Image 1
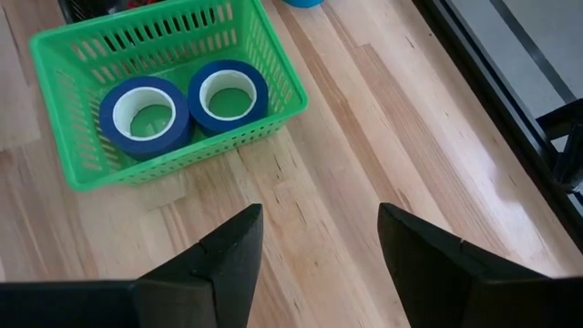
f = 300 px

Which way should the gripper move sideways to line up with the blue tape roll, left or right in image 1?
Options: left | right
left
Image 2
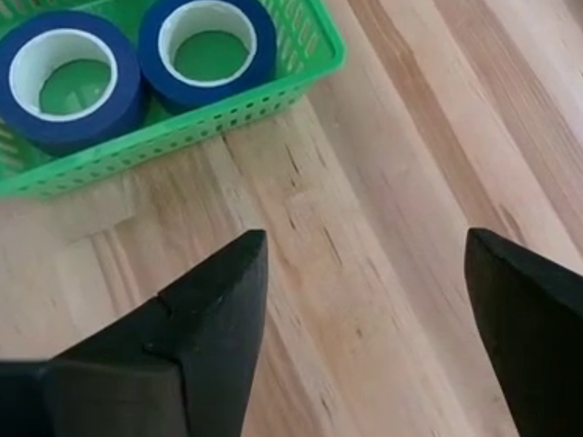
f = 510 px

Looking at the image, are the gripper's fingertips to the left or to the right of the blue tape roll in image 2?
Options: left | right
right
